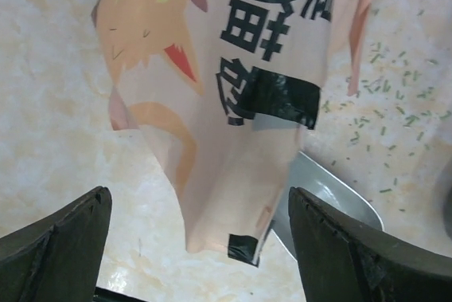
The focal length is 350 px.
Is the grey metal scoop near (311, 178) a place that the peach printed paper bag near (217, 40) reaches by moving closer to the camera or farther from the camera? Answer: farther
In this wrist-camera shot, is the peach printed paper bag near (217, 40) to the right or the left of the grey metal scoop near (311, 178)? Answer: left
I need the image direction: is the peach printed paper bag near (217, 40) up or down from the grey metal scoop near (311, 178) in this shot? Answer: up
